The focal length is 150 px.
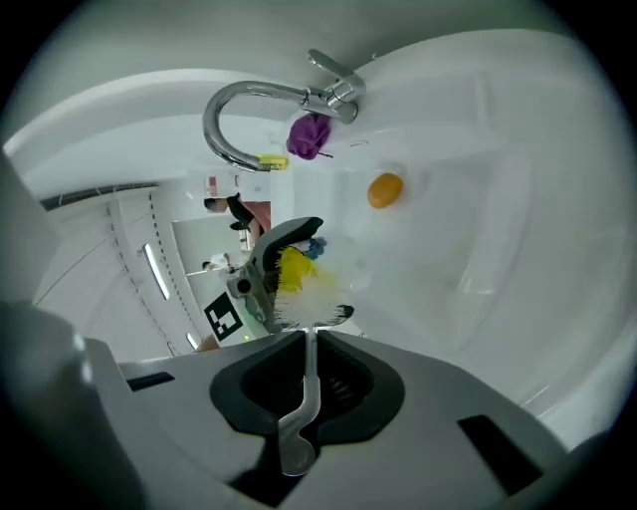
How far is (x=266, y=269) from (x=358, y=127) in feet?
1.002

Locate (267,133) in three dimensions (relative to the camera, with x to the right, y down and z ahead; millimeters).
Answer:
(-199, -488, 489)

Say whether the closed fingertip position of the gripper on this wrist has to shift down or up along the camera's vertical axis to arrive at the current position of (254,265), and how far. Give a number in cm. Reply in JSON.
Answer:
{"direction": "up", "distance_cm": 4.0}

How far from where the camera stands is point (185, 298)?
3.843 m

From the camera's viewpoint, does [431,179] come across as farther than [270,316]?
Yes

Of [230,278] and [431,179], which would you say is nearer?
[230,278]

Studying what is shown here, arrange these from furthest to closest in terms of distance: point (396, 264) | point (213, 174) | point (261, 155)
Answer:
point (213, 174) → point (261, 155) → point (396, 264)

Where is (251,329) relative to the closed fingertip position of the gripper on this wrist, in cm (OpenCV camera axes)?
(-7.5, 3.8, 6.2)

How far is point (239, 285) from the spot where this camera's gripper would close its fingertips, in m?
0.116

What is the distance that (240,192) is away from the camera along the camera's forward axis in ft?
4.098

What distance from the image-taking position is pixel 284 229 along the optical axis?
0.582ft

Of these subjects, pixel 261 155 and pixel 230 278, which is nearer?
pixel 230 278

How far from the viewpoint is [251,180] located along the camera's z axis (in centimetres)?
121.2

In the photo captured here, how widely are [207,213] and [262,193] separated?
3214 millimetres

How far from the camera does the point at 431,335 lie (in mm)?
299

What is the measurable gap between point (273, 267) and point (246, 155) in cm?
15.4

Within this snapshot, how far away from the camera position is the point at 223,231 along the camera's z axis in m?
4.014

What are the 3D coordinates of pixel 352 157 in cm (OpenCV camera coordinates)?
(9.2, -25.3, 34.2)

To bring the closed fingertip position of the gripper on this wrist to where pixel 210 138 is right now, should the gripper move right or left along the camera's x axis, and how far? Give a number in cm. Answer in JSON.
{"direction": "left", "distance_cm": 12.7}

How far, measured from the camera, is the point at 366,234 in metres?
0.433

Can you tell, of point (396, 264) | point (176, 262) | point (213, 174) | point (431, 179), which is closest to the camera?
point (431, 179)

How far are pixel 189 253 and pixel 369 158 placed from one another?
200.72 inches

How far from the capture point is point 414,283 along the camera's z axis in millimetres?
331

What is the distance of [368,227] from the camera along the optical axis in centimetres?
42.4

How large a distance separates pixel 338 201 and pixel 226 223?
4476mm

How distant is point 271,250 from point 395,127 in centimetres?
27.2

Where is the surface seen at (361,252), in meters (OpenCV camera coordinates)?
(0.140, -0.011, 0.460)
